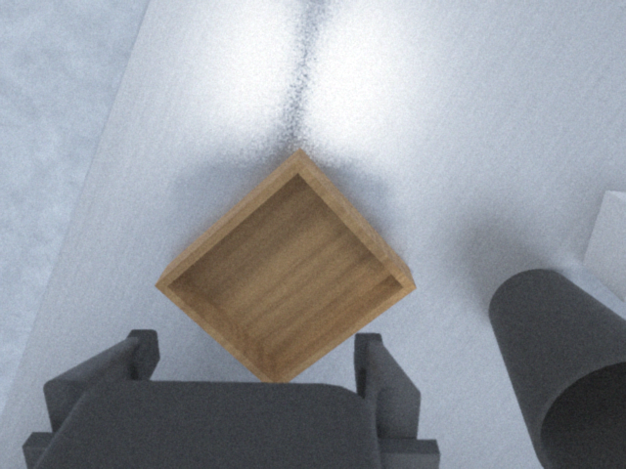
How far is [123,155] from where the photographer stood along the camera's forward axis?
0.296m

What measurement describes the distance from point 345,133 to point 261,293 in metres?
0.112

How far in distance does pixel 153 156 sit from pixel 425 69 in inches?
6.26

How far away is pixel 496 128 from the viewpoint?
0.944 ft

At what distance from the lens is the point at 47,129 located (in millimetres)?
1214

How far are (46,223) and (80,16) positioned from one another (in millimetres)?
509

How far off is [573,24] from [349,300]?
7.71 inches

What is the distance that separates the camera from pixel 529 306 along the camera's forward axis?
0.930 feet

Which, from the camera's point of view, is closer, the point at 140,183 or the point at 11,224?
the point at 140,183

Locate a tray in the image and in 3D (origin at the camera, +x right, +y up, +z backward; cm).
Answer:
[287, 274], at (-1.6, -2.4, -32.0)

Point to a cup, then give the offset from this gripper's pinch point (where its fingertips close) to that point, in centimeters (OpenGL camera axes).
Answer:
(557, 354), offset (13.1, -1.8, -6.5)

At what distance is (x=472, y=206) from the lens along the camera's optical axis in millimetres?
305

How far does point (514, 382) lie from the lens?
10.55 inches

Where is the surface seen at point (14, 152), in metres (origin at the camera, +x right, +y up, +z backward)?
(-0.713, 0.195, -1.236)

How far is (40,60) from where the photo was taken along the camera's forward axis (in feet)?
3.792

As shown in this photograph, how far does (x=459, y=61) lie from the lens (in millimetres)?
275

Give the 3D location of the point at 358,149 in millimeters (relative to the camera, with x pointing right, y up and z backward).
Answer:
(26, 48, -293)

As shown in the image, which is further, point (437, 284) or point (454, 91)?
point (437, 284)

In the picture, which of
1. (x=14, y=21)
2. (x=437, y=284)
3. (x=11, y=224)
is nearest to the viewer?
(x=437, y=284)
